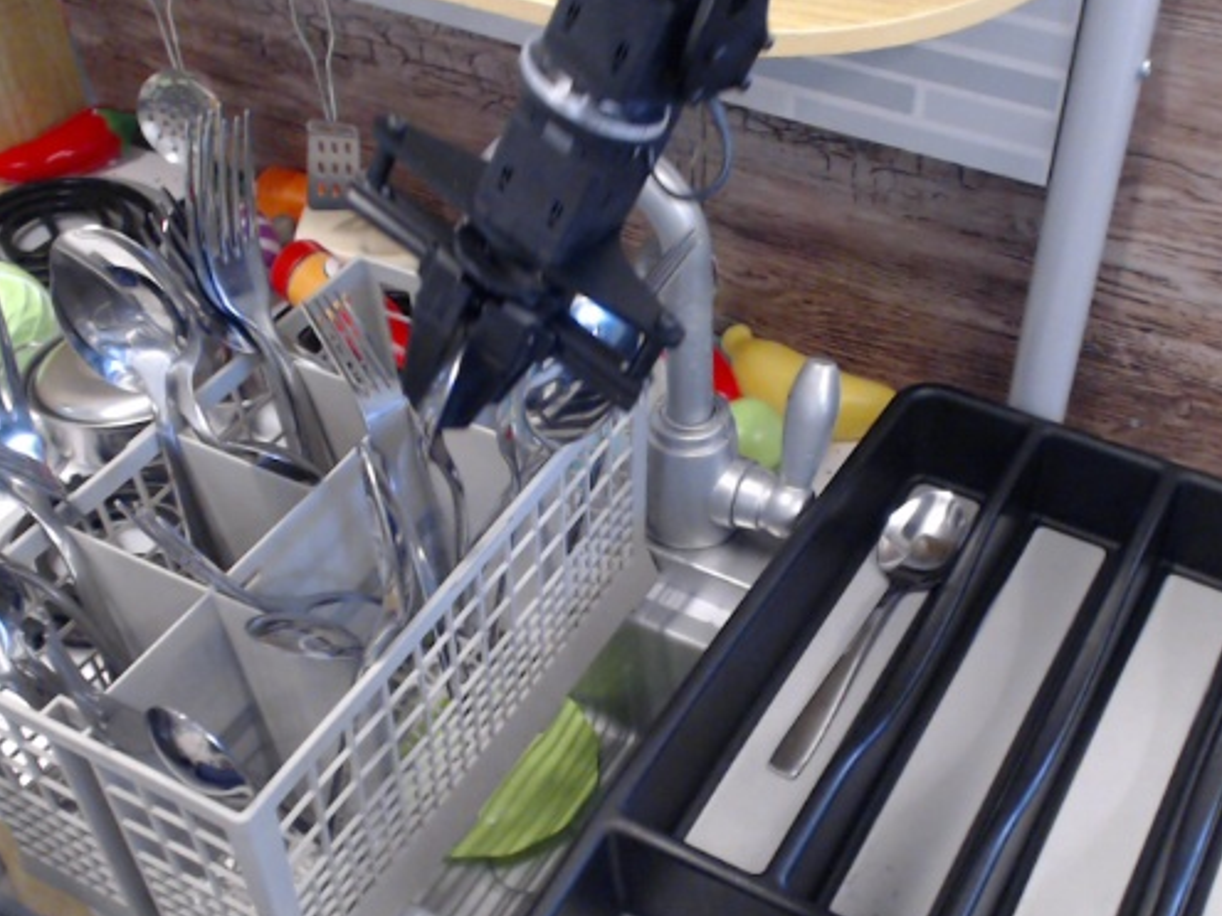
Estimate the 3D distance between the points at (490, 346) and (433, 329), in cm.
1.8
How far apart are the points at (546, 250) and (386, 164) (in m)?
0.056
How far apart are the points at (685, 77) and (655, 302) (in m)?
0.066
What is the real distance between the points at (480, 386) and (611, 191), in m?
0.066
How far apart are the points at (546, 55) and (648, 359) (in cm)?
8.3
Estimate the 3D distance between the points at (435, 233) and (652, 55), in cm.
8.9
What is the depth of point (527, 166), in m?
0.385
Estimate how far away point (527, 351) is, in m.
0.410
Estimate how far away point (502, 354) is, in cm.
41.2
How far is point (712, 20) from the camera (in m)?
0.349
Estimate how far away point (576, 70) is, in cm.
36.8
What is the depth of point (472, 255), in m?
0.414
